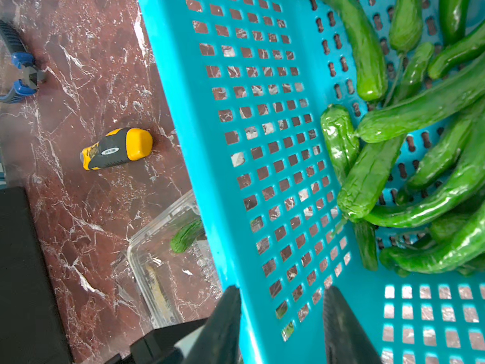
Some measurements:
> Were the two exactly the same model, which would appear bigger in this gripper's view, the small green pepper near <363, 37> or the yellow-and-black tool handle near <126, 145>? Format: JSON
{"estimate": "the small green pepper"}
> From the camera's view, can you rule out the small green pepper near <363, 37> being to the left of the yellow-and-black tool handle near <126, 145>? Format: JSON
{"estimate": "yes"}
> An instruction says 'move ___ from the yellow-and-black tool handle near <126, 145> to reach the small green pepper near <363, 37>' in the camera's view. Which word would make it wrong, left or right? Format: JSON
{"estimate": "left"}
